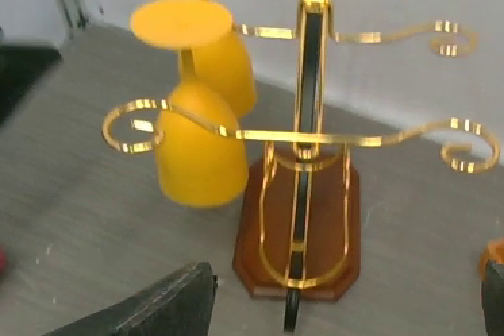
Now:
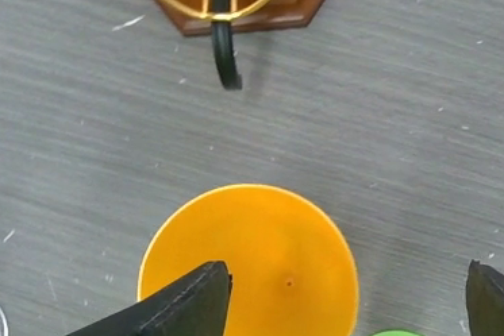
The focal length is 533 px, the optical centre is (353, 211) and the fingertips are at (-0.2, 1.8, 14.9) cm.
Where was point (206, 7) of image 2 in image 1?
[287, 276]
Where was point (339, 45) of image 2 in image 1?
[356, 318]
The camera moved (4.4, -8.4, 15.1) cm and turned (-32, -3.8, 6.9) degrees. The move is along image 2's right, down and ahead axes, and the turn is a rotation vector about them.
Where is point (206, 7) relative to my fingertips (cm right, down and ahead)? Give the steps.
In image 1: (287, 276)
Lens distortion: small
Without the rotation = (287, 276) rotated by (32, 3.8, -6.9) degrees = (309, -30)
Parallax in x = 309 - 206 = 103 px
Pixels from centre = 309 - 353 = -44 px
Depth = (focal length · move right - pixels from centre · move ahead) / parallax = (533 · 4.4 - (-44) · 15.1) / 103 = (2345.2 - (-664.4)) / 103 = 3009.6 / 103 = 29.2 cm
Right of the camera = (x - centre x) · depth / focal length = (206 - 353) · 29.2 / 533 = -8.1 cm
Down from the camera = (y - centre y) · depth / focal length = (7 - 211) · 29.2 / 533 = -11.2 cm
Offset = (right, down, depth) - fingertips = (-8.1, -11.2, 29.2) - (-0.2, 1.8, 14.9) = (-7.9, -13.0, 14.3) cm
Would closing now pinch that exact spot? no
